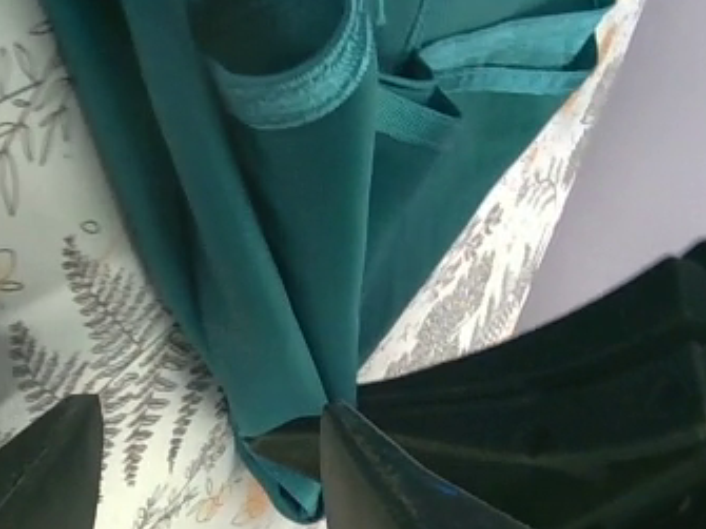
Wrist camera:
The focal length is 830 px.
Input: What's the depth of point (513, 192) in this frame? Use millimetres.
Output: about 447 millimetres
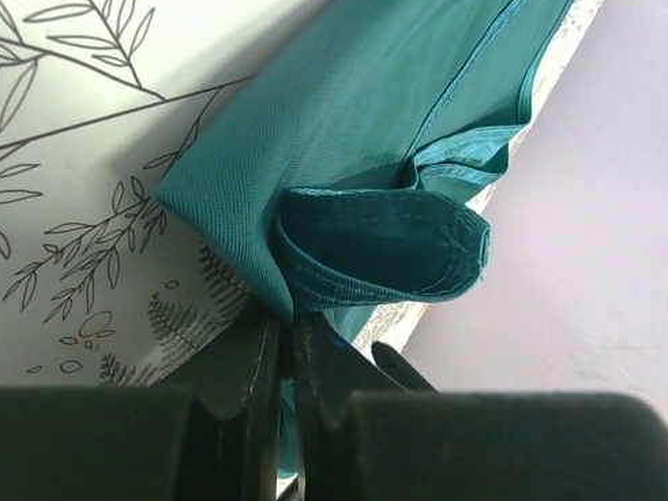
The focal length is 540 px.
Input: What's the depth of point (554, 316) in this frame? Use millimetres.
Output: about 622 millimetres
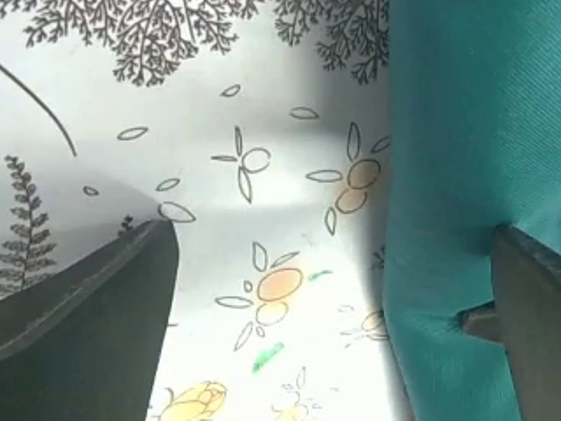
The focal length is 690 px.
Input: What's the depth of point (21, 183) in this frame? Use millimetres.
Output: about 134 millimetres
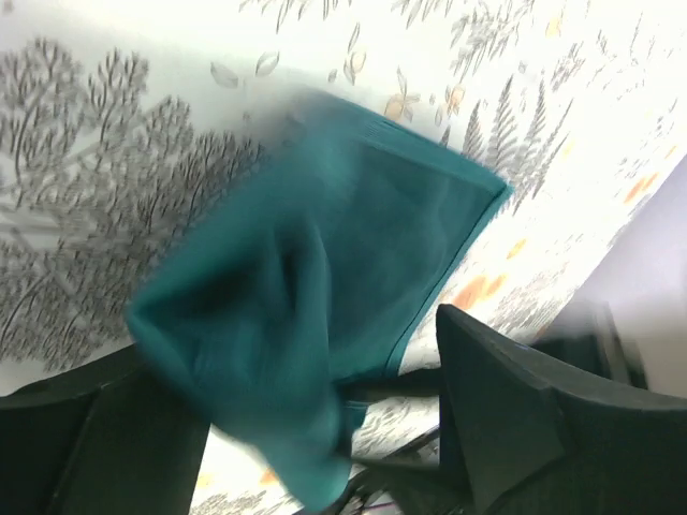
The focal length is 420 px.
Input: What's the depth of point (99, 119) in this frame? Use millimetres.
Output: about 90 millimetres
